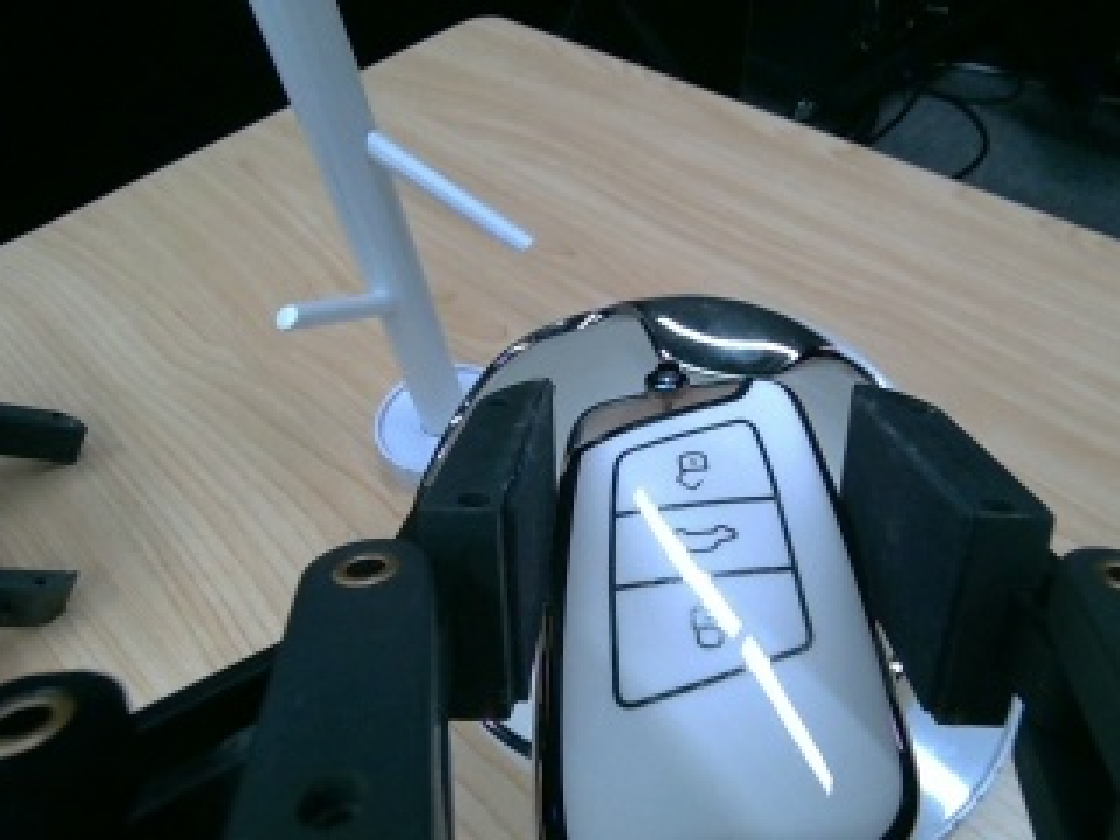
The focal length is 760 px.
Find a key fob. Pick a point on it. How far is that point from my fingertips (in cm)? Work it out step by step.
Where the fingertips would meet: pixel (699, 464), depth ≈ 11.2 cm
Key fob: pixel (719, 722), depth ≈ 8.3 cm
Forward = object depth - fingertip depth = 8.3 - 11.2 = -2.9 cm
Right of the fingertips ≈ 0.0 cm
Down from the fingertips ≈ 2.7 cm
Total distance = √(forward² + right² + down²) = √((-2.9)² + 0.0² + 2.7²) = 4.0 cm
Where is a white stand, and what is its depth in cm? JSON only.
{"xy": [327, 110], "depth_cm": 20.1}
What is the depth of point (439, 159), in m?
0.461
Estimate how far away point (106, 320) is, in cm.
38.4
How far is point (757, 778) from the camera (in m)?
0.080
